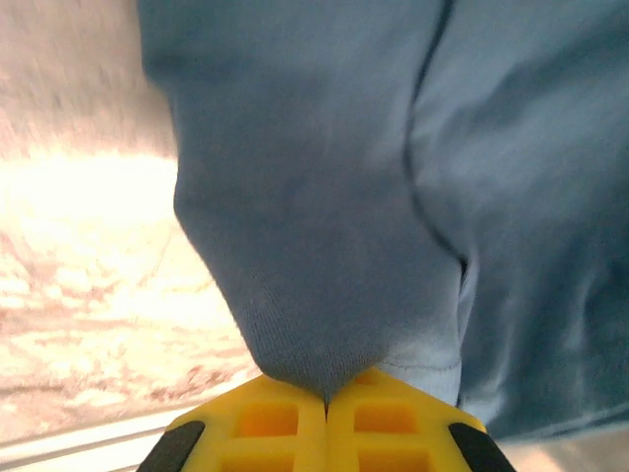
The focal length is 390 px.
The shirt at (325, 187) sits 13.5 cm from the camera.
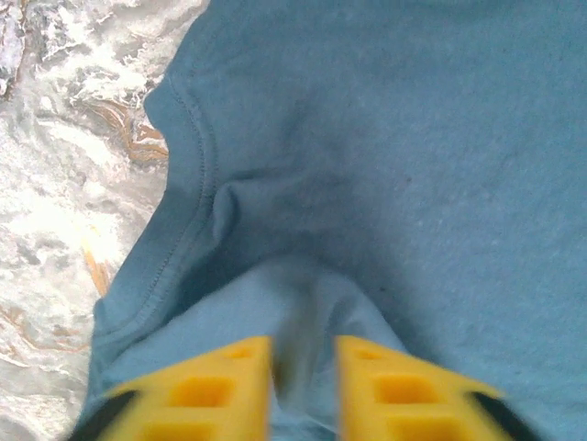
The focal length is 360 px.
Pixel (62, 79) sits 18.1 cm from the camera.
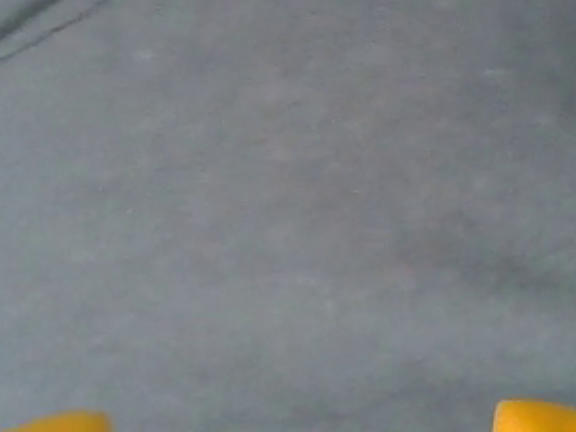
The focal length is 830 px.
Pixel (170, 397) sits 19.3 cm from the camera.
